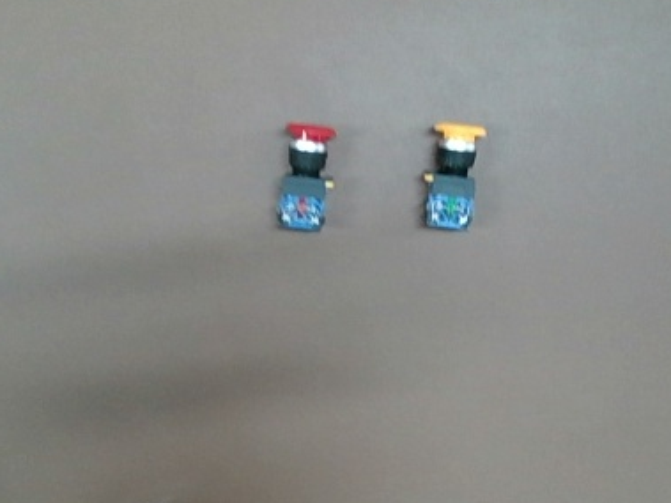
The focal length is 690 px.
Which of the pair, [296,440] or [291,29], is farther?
[296,440]

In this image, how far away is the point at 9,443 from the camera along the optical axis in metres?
0.58

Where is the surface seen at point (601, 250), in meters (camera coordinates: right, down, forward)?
(0.213, 0.000, 0.545)

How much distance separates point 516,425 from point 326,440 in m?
0.16

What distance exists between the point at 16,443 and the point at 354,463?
290mm

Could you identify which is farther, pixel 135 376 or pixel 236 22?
pixel 135 376

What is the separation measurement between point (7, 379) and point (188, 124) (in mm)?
262

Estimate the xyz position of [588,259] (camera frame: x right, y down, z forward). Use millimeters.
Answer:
(203, 7, 546)

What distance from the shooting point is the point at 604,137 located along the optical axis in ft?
1.75

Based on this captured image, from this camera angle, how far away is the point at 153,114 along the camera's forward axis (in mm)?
540

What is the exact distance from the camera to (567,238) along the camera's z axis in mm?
544

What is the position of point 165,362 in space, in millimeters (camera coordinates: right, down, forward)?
(-141, 92, 565)

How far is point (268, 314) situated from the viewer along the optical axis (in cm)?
55.9

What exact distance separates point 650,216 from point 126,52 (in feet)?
1.40

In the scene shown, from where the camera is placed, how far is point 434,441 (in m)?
0.57

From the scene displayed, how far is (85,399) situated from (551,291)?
39.6 cm

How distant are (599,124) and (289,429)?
34.9cm

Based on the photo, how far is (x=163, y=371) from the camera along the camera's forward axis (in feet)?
1.86

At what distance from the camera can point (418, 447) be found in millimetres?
571

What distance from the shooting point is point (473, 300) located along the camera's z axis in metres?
0.55
